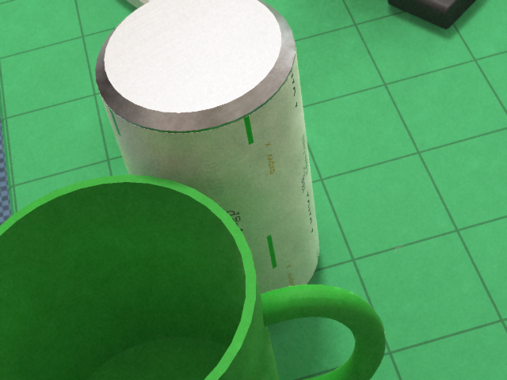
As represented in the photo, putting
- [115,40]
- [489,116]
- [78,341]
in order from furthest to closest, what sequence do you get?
[489,116]
[78,341]
[115,40]

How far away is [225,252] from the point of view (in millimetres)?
300

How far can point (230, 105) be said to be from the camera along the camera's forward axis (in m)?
0.29

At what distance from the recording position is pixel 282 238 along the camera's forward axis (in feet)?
1.13

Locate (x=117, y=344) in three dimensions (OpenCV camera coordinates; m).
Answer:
(-0.053, 0.061, 0.368)

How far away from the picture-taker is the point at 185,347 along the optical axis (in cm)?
37.0

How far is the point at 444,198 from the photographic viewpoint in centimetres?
40.5

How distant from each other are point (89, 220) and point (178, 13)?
75 millimetres

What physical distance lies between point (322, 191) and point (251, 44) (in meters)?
0.13

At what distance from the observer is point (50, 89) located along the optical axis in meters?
0.48

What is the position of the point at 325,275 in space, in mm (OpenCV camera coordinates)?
(30, 35, 388)

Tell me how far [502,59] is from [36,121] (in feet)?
0.75

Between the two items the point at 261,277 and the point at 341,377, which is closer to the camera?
the point at 341,377

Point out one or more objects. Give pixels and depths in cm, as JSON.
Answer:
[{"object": "can", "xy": [219, 119], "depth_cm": 28.6}]

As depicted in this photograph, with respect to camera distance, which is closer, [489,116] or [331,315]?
[331,315]

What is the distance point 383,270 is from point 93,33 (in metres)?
0.21

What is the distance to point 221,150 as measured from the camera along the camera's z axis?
0.29m

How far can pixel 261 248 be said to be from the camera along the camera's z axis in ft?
1.12
